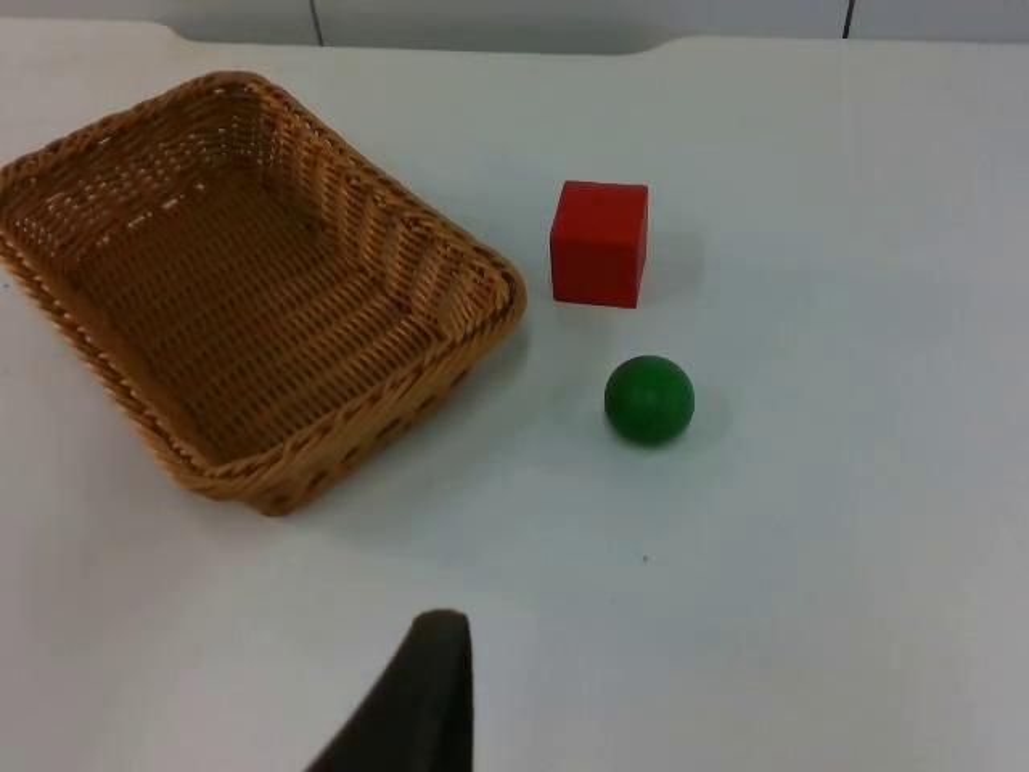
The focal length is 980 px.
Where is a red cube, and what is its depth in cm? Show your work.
Location: (598, 242)
Endpoints: (594, 304), (602, 184)
Apparent size = √((602 - 594)² + (304 - 184)²) = 120 px
Real size ≈ 6.5 cm
Depth = focal length × real size / apparent size = 980 × 6.5 / 120 = 53.1 cm
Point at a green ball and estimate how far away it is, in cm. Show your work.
Location: (651, 399)
Endpoints: (650, 356), (650, 447)
Apparent size = 447 - 356 = 91 px
Real size ≈ 4.4 cm
Depth = focal length × real size / apparent size = 980 × 4.4 / 91 = 47.4 cm
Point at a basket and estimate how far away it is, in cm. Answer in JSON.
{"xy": [491, 316], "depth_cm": 46.2}
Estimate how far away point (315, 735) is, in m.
0.397
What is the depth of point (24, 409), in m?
0.523
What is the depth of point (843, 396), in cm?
49.2
